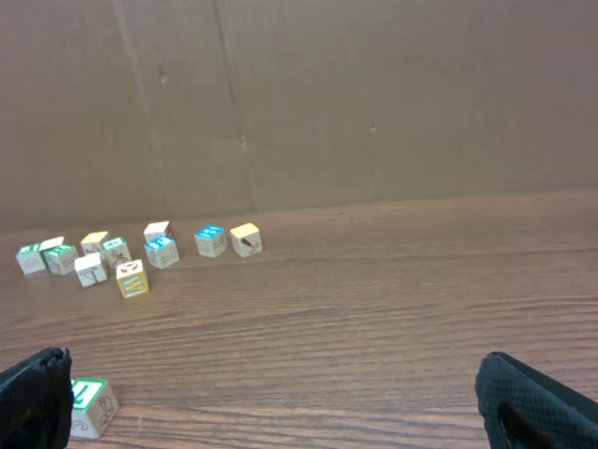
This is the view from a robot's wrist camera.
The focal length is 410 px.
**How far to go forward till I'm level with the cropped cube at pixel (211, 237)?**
The cropped cube at pixel (211, 237) is 0.402 metres ahead.

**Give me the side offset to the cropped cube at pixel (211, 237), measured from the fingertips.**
0.098 metres left or so.

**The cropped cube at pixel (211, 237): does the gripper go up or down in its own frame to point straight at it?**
For pointing at the cropped cube at pixel (211, 237), the required vertical shift in gripper coordinates is down.

